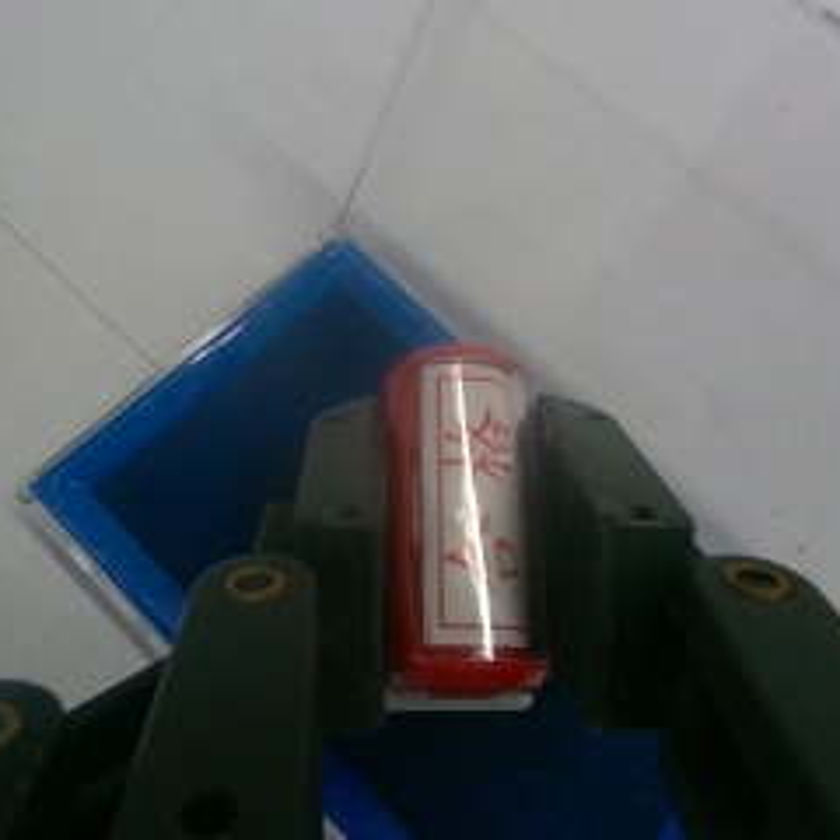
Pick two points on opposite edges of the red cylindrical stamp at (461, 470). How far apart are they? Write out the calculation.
Real size ≈ 4.5 cm
Edge pixels: (458, 347), (467, 694)
Size in pixels = sqrt((467 - 458)^2 + (694 - 347)^2) = 347 px
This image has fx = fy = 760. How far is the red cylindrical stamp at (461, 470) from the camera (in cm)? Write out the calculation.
Depth = focal length * real size / size in pixels = 760 * 4.5 / 347 = 9.9 cm
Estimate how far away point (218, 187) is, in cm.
18.7
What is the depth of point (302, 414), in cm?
15.3
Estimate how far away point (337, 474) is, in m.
0.087
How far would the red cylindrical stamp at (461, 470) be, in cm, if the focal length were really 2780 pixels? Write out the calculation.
Depth = focal length * real size / size in pixels = 2780 * 4.5 / 347 = 36.1 cm
